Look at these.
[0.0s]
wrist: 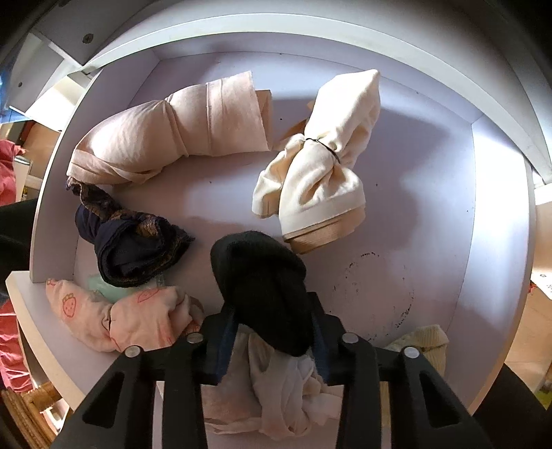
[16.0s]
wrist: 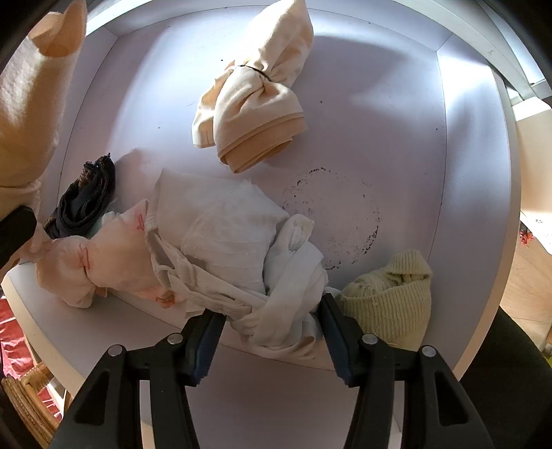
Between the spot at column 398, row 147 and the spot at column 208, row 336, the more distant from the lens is the spot at column 398, row 147.
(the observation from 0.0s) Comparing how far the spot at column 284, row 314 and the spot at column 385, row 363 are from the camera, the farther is the spot at column 284, row 314.
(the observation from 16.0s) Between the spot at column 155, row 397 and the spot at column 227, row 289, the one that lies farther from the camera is the spot at column 227, row 289.
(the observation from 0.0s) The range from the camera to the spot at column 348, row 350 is three inches.
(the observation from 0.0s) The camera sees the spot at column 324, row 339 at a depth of three inches.
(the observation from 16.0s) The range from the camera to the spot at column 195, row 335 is three inches.
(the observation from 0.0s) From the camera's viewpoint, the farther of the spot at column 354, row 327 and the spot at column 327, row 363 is the spot at column 354, row 327.
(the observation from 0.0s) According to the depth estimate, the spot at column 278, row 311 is four inches from the camera.
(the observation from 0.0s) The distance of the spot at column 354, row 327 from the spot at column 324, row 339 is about five inches.
